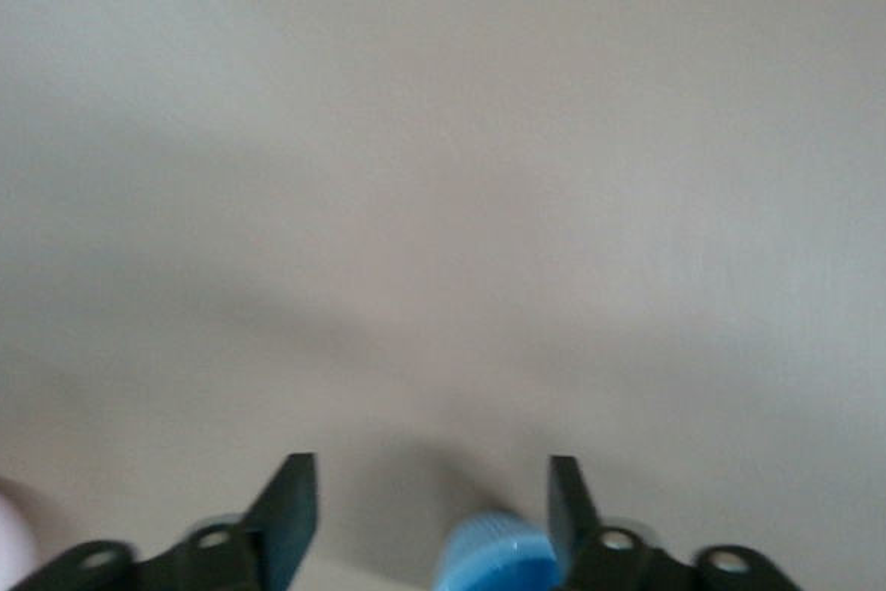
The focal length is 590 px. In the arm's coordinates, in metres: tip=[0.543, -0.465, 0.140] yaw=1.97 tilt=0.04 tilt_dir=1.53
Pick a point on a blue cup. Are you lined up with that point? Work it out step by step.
Blue cup: at (497, 575)
Where the gripper would land: (436, 381)
Error right in the image ≈ 0.025 m
Error up in the image ≈ -0.075 m
Image right, in the arm's axes = (cos(yaw), sin(yaw)) = (cos(1.97), sin(1.97)) = (-0.389, 0.921)
Image up, in the arm's axes = (-sin(yaw), cos(yaw)) = (-0.921, -0.389)
Move = error right * image right + error up * image up = 0.025 * (-0.389, 0.921) + (-0.075) * (-0.921, -0.389) = (0.059, 0.052) m
New position = tip + move = (0.543, -0.465) + (0.059, 0.052) = (0.602, -0.413) m
Distance to move = sqrt(0.059^2 + 0.052^2) = 0.079 m
Lined up (within 0.02 m)? 0.079 >= 0.02, so no
